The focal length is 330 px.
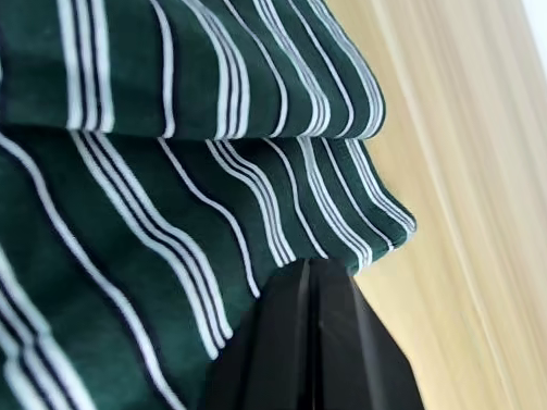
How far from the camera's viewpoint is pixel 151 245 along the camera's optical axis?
0.339 feet

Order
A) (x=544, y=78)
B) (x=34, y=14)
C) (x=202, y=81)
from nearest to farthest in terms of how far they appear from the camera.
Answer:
1. (x=34, y=14)
2. (x=202, y=81)
3. (x=544, y=78)

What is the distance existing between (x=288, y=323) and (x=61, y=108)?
8.0 centimetres

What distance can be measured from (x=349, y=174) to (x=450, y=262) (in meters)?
0.134

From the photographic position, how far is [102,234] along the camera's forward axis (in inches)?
3.77

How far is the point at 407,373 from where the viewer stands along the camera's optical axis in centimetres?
5.7

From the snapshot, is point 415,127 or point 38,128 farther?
point 415,127

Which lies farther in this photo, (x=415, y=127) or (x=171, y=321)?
(x=415, y=127)

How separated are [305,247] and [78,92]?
10.9 centimetres

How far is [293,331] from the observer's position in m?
0.062

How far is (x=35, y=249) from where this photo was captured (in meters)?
0.086

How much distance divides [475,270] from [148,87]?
0.291m

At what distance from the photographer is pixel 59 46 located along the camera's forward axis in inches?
3.41

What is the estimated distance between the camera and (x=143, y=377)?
8.8 centimetres

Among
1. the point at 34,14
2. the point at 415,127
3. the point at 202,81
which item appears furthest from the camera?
the point at 415,127

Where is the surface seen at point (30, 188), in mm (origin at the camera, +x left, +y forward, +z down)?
(63, 88, -4)

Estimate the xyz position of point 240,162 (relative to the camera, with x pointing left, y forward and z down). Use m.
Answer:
(0.013, 0.139, -0.017)

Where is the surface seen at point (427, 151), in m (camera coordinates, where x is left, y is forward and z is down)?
(-0.126, 0.273, -0.043)

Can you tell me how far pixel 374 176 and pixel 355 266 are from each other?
0.061m

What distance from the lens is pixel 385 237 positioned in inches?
8.02

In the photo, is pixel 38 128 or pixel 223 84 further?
pixel 223 84

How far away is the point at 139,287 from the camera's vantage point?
3.77 inches
